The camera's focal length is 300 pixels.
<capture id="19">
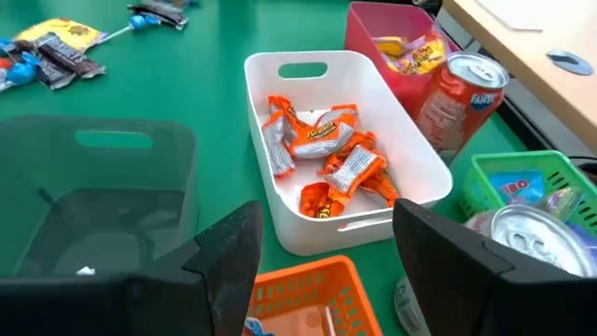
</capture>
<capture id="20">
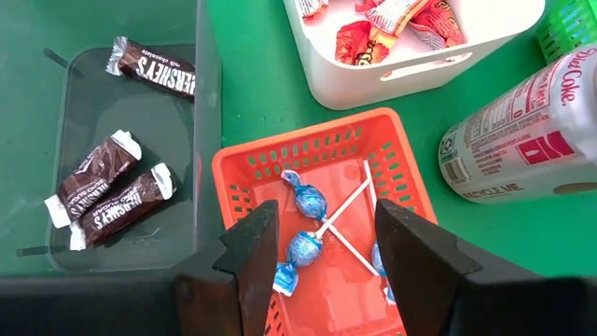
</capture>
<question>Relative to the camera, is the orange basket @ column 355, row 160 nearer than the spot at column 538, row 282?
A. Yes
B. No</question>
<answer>B</answer>
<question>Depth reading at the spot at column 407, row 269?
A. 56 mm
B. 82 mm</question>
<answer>B</answer>
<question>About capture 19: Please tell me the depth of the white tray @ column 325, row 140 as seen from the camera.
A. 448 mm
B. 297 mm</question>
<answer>B</answer>
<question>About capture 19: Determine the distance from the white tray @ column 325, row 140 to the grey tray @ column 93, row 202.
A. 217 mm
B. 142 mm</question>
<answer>A</answer>
